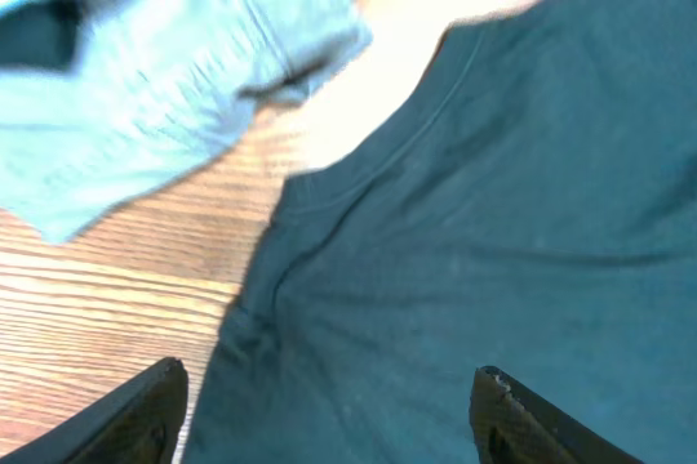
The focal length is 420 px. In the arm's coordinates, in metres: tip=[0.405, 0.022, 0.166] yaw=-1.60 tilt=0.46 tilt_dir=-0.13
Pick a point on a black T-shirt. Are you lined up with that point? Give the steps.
Black T-shirt: at (515, 240)
Where the gripper would land: (315, 286)
Offset right in the picture ≈ 0.128 m
Offset up in the picture ≈ 0.030 m
Picture right, in the arm's axes = (cos(yaw), sin(yaw)) = (cos(-1.60), sin(-1.60)) = (-0.029, -1.000)
Picture up, in the arm's axes = (-sin(yaw), cos(yaw)) = (1.000, -0.029)
Move = offset right × picture right + offset up × picture up = 0.128 × (-0.029, -1.000) + 0.030 × (1.000, -0.029) = (0.026, -0.129) m
Goal = tip + move = (0.405, 0.022) + (0.026, -0.129) = (0.431, -0.107) m
Length of the move = √(0.026² + (-0.129)²) = 0.132 m
Lined up (within 0.02 m)? 0.132 ≥ 0.02, so no
